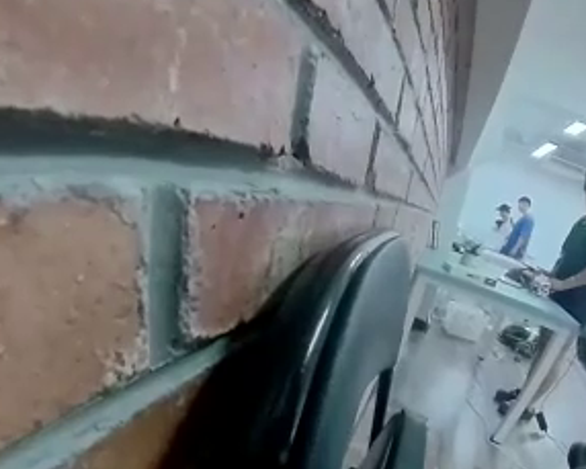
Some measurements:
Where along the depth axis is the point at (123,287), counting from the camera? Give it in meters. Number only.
0.063

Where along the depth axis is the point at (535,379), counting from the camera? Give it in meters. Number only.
1.096

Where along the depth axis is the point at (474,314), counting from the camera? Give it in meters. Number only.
2.656

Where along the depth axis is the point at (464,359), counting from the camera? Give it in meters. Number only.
2.209

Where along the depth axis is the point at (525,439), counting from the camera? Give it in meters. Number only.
1.303

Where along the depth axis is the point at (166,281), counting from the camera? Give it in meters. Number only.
0.074

